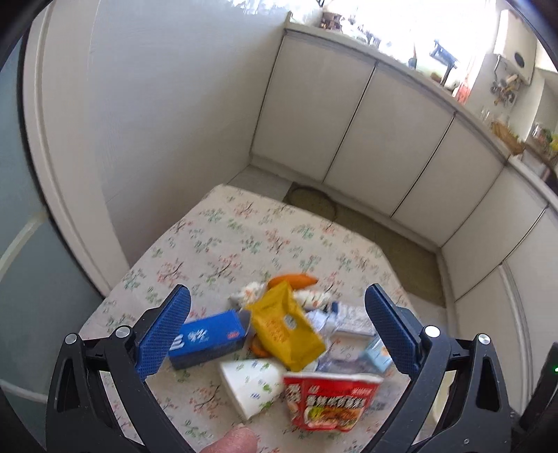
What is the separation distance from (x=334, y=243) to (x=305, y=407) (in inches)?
13.79

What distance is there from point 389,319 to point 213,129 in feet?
2.318

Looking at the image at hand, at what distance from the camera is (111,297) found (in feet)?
0.841

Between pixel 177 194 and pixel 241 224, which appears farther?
pixel 177 194

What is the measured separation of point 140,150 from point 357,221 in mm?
979

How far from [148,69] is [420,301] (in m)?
1.209

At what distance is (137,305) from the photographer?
266mm

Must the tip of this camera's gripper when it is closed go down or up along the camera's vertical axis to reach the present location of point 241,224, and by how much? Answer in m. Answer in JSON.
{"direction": "up", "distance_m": 0.042}

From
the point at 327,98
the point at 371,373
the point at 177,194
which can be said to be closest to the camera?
the point at 371,373

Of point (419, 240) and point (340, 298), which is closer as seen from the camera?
point (340, 298)

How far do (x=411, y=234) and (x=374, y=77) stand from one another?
0.832m

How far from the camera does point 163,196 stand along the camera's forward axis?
537mm

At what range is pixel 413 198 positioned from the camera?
2.963 feet

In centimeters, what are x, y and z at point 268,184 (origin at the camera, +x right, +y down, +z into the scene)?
(-5.4, -21.4, 104.9)

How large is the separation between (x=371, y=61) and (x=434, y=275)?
108.5 centimetres

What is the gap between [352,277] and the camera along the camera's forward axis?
0.429m

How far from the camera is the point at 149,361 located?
59 mm

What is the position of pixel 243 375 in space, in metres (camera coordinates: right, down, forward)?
(-0.044, 0.187, 0.224)

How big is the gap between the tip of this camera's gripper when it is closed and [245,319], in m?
0.173

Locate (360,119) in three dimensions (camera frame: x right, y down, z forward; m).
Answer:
(0.344, -0.456, 0.777)

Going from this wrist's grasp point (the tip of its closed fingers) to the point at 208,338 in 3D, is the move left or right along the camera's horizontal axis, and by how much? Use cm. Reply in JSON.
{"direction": "left", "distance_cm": 8.6}

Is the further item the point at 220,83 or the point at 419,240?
the point at 419,240

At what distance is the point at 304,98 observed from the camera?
79.9cm

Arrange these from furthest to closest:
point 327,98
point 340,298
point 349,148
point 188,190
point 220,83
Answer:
point 349,148 → point 327,98 → point 188,190 → point 220,83 → point 340,298

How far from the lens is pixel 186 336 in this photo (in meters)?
0.219

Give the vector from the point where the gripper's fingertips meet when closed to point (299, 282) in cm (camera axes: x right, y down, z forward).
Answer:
(3.5, 5.7, 22.4)

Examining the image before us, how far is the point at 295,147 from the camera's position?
3.159ft
